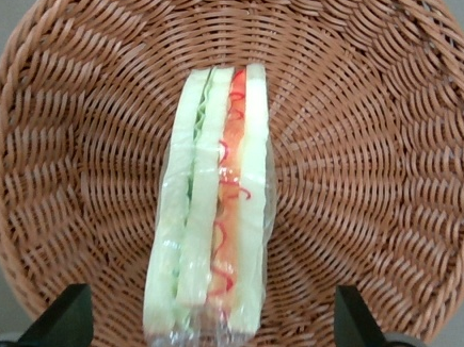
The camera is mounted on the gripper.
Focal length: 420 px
Relative to the gripper, is the basket at 64,112 on the right?
[A] Yes
[B] No
B
Toward the basket at 64,112: must the wrapped sandwich at 213,219 shift left or right in the frame?
[A] right
[B] left
B
Given the basket at 64,112, is the wrapped sandwich at 213,219 down or up from it in the picture?
[A] up
[B] down
B
